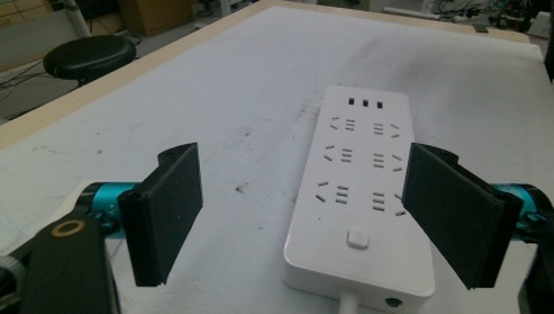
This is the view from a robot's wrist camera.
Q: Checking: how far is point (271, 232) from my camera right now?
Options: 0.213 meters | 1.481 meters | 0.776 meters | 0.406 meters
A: 0.213 meters
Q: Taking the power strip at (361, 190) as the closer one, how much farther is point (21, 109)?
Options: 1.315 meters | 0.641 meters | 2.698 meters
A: 1.315 meters
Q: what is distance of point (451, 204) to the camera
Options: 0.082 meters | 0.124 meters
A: 0.082 meters
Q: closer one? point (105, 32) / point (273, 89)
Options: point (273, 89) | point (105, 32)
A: point (273, 89)
